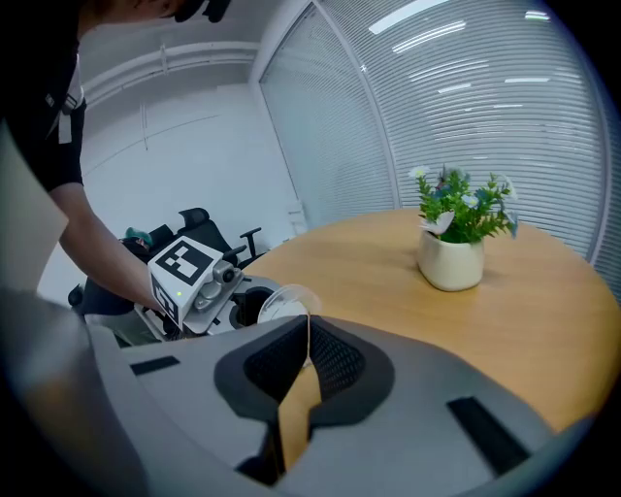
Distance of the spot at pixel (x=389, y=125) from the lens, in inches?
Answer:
23.3in
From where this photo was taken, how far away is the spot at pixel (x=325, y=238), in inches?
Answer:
22.3in
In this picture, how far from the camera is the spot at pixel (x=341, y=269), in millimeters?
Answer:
337mm
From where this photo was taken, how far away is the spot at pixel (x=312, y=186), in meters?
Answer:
1.316m
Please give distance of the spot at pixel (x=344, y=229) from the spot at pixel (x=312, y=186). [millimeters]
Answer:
873mm
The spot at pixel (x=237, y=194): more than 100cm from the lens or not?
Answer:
yep
